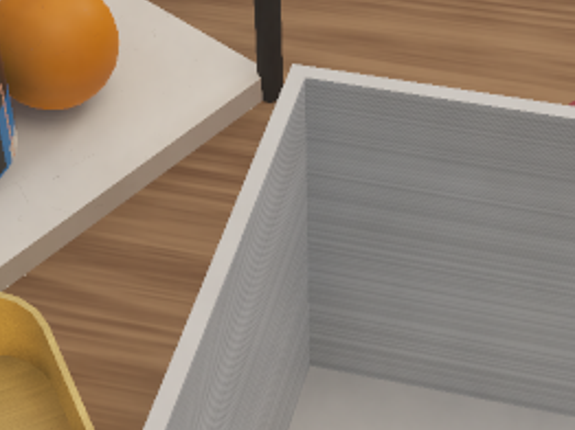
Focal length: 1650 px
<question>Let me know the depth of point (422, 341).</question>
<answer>Close to 70 cm.</answer>
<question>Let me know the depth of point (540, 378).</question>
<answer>Close to 70 cm.</answer>
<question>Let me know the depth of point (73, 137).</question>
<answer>Close to 82 cm.</answer>
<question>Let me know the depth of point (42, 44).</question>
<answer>Close to 79 cm.</answer>
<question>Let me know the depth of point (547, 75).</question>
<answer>Close to 87 cm.</answer>
